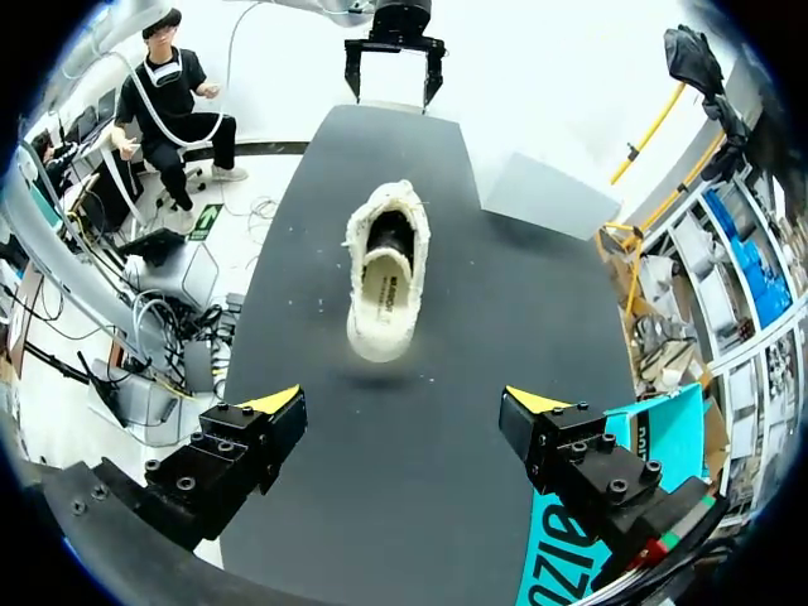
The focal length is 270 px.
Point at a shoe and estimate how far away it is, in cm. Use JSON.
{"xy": [388, 227], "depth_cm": 32.5}
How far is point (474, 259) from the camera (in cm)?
40.8
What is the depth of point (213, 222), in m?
1.21
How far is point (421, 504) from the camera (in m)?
0.24
